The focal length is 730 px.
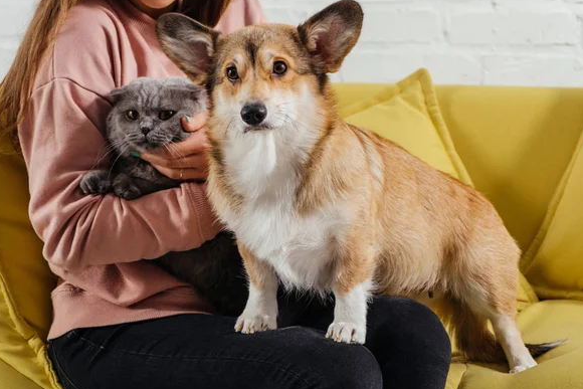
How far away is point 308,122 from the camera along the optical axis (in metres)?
1.36

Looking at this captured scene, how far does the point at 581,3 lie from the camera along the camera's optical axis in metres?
2.41

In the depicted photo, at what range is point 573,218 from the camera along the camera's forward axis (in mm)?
2073

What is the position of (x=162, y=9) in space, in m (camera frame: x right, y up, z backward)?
(-0.30, 0.43, -1.71)

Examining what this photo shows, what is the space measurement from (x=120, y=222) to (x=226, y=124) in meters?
0.28

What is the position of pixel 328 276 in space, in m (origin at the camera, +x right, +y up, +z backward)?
(0.07, -0.16, -1.45)

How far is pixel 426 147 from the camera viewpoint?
6.97 ft

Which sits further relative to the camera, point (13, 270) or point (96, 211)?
point (13, 270)

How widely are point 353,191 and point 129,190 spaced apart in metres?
0.45

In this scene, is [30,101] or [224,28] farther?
[224,28]

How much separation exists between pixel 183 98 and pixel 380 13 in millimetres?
1206

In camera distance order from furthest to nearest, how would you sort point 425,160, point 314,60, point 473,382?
point 425,160 → point 473,382 → point 314,60

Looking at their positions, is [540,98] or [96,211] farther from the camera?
[540,98]

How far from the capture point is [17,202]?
176 cm

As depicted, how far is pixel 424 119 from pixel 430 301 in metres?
0.66

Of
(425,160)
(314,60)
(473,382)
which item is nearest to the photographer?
(314,60)

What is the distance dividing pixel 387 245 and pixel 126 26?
0.76 m

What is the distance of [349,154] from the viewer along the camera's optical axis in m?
1.41

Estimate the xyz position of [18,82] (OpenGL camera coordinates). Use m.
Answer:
(-0.57, 0.24, -1.55)

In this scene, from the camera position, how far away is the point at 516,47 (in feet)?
8.14

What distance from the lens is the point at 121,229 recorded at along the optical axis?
4.61 ft

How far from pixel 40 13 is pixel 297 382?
3.07ft

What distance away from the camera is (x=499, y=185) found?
219 centimetres
